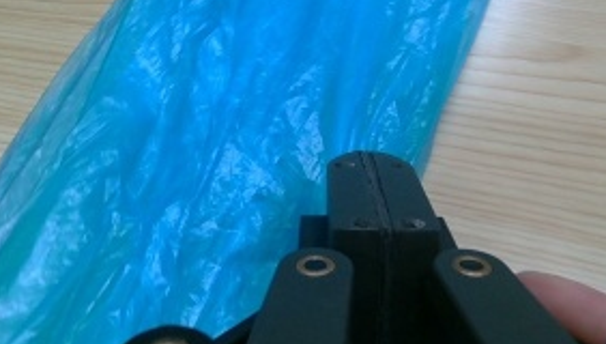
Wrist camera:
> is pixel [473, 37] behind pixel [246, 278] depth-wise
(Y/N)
Y
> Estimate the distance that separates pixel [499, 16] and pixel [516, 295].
0.126m
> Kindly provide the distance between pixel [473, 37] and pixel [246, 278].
0.110m
